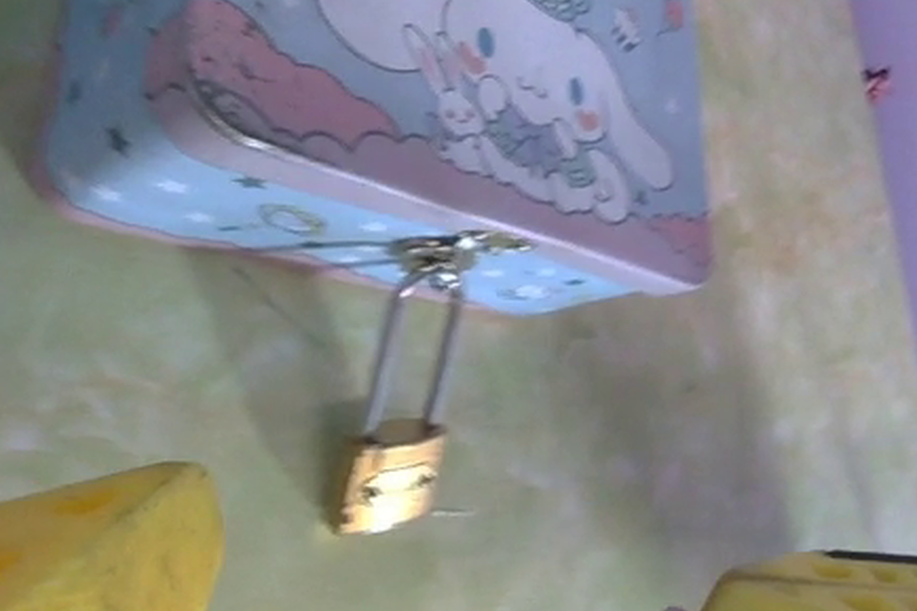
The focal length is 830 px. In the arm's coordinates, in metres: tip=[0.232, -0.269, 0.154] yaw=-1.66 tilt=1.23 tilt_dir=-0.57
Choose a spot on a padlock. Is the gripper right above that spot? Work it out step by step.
Padlock: at (387, 472)
Spot straight below the gripper: (62, 517)
Offset right in the image ≈ 0.068 m
Offset up in the image ≈ 0.017 m
Image right, in the arm's axes = (cos(yaw), sin(yaw)) = (cos(-1.66), sin(-1.66)) = (-0.089, -0.996)
Image up, in the arm's axes = (-sin(yaw), cos(yaw)) = (0.996, -0.089)
Move = offset right × image right + offset up × image up = 0.068 × (-0.089, -0.996) + 0.017 × (0.996, -0.089) = (0.011, -0.069) m
New position = tip + move = (0.232, -0.269) + (0.011, -0.069) = (0.243, -0.338) m
Length of the move = √(0.011² + (-0.069)²) = 0.070 m
Lined up (within 0.02 m)? 0.070 ≥ 0.02, so no
